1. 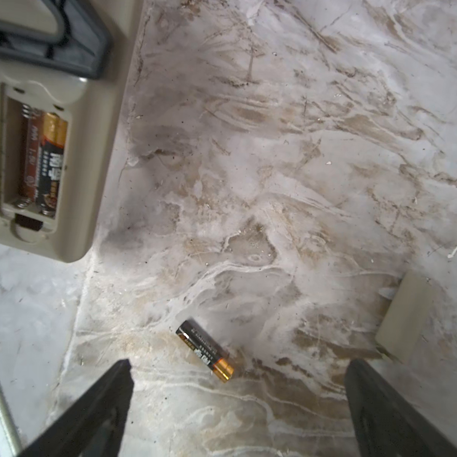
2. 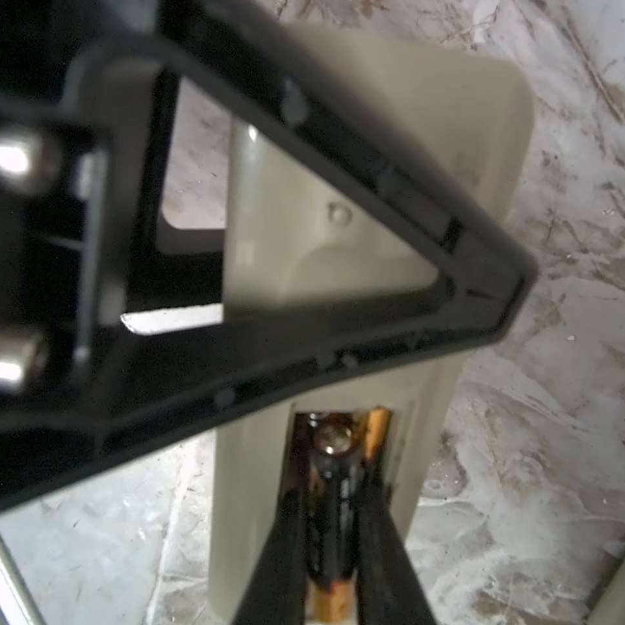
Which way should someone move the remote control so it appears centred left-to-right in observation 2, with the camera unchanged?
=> left
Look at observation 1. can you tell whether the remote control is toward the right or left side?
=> left
